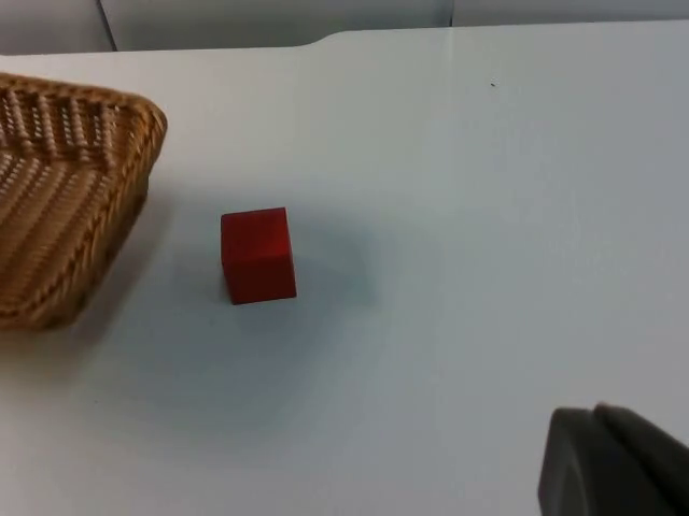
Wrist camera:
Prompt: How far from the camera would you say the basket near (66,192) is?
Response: About 561 mm

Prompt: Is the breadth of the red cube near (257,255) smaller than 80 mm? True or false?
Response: True

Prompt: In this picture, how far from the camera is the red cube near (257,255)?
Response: About 460 mm

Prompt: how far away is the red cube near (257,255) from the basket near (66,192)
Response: About 209 mm

